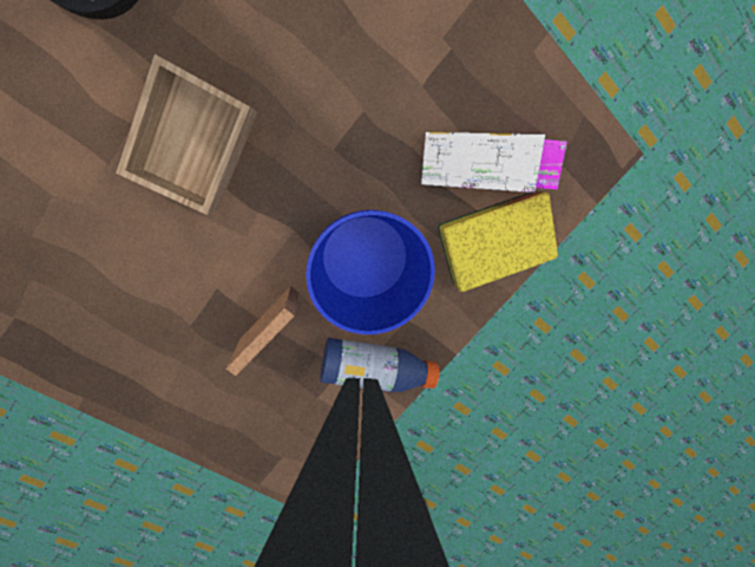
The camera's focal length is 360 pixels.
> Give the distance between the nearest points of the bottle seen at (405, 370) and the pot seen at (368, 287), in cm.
Approx. 3.8 cm.
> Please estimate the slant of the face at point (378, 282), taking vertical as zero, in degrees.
Approx. 90 degrees.
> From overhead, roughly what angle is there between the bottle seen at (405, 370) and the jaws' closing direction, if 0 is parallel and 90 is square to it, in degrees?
Approx. 11 degrees.
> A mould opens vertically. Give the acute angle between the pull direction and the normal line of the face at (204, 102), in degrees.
Approx. 0 degrees.
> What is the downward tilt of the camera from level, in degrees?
Approx. 69 degrees.
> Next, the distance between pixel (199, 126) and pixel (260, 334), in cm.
Approx. 19.0 cm.
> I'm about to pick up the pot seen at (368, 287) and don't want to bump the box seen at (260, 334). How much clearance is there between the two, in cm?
Approx. 2.3 cm.
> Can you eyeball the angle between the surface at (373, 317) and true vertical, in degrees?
Approx. 9 degrees.
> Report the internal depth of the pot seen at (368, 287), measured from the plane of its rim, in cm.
Approx. 5.9 cm.
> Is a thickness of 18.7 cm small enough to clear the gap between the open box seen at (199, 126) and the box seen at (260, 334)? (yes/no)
No.
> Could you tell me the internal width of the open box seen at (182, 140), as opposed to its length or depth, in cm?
Approx. 6.3 cm.
